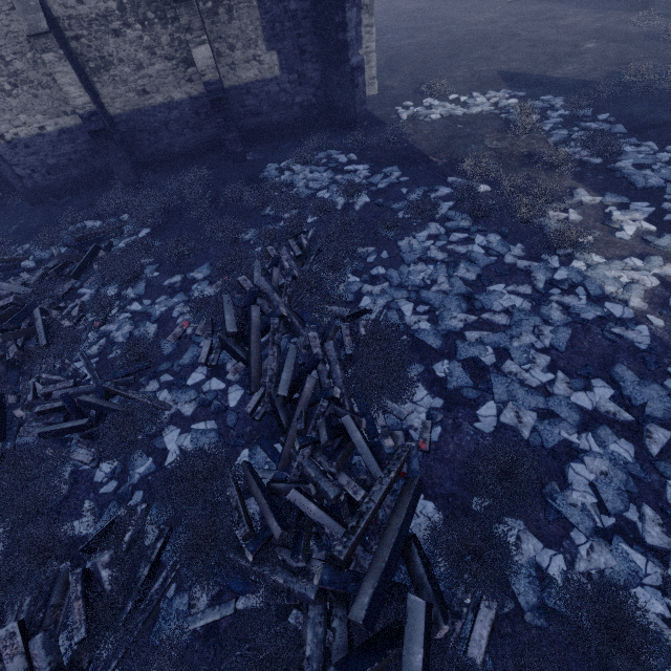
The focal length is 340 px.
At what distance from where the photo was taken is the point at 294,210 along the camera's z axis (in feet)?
34.6

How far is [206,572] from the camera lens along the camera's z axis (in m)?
4.73

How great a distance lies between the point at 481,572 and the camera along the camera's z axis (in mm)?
4109

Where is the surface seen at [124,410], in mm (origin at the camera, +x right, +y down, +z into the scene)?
(-4061, 1441, 6449)

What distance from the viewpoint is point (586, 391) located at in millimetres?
5586

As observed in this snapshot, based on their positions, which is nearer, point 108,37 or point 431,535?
point 431,535

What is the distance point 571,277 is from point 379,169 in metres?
7.21

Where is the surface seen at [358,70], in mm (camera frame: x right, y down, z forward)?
(826, -9703, 12297)

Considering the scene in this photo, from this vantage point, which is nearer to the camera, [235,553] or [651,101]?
[235,553]

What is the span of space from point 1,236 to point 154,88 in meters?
7.56

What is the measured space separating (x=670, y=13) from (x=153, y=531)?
30.7 meters

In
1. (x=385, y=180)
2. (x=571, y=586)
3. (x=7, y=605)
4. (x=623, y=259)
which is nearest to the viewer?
(x=571, y=586)

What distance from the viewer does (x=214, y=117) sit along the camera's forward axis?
13266 millimetres

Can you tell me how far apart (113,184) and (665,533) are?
17.8 m

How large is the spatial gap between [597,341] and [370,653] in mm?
6171

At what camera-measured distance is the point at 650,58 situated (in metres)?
14.2

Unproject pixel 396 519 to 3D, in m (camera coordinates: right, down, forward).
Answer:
(0.84, 2.51, 4.58)

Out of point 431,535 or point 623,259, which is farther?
point 623,259

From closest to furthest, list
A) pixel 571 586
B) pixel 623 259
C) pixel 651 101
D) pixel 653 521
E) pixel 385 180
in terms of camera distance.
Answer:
1. pixel 571 586
2. pixel 653 521
3. pixel 623 259
4. pixel 385 180
5. pixel 651 101

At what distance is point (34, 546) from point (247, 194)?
10.2 meters

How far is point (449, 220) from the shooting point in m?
9.17

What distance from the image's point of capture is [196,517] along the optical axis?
504cm

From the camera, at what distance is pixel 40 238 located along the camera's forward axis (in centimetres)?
1105
